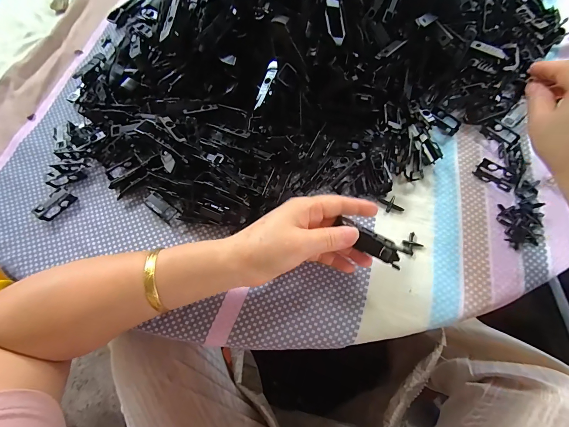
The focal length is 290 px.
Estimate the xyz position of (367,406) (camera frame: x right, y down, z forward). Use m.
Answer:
(0.138, 0.321, 0.482)

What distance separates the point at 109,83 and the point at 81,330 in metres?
0.291

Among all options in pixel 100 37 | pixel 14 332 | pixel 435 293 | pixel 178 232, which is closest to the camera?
pixel 14 332

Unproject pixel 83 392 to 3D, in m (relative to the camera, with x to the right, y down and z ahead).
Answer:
(-0.678, 0.605, 0.978)

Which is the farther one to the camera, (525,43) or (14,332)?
(525,43)

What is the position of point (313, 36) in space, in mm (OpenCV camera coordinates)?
(30, -184, 302)

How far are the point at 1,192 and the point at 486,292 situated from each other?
525mm

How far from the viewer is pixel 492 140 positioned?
33.1 centimetres

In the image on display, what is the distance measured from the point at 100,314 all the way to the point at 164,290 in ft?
0.163

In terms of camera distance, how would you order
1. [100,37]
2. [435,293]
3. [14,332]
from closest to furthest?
[14,332]
[435,293]
[100,37]

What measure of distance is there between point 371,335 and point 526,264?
0.541ft

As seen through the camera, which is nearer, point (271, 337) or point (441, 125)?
point (271, 337)

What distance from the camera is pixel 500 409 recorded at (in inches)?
12.29

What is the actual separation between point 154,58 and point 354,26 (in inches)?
9.41

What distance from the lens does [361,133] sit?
33.0 cm

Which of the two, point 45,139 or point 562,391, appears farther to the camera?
point 45,139

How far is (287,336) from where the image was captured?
260mm

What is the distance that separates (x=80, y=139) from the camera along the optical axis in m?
0.332

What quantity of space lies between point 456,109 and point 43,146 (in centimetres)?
50.3

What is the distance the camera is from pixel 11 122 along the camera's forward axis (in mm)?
363

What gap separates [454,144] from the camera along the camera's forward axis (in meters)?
0.332

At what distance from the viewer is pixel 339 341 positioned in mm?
258

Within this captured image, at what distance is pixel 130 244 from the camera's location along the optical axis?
11.85 inches
